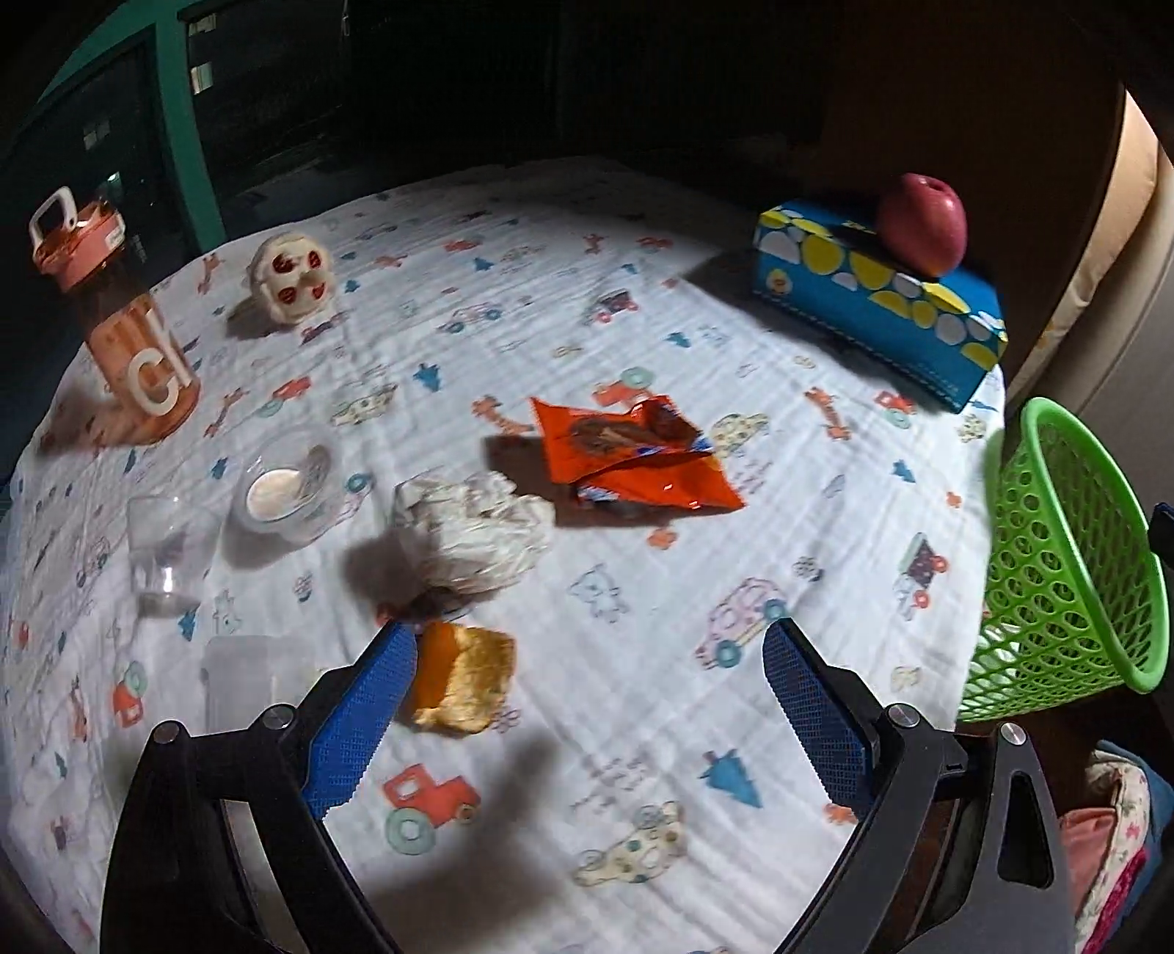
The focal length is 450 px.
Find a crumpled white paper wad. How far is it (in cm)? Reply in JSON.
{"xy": [473, 539], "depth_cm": 15.6}
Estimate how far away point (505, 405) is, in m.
0.265
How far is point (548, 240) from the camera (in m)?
0.409
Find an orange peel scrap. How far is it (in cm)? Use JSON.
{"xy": [464, 686], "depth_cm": 15.6}
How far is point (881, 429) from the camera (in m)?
0.261
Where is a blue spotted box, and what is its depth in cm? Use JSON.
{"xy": [880, 301], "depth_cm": 26.6}
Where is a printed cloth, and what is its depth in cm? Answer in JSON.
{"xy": [630, 734], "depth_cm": 16.2}
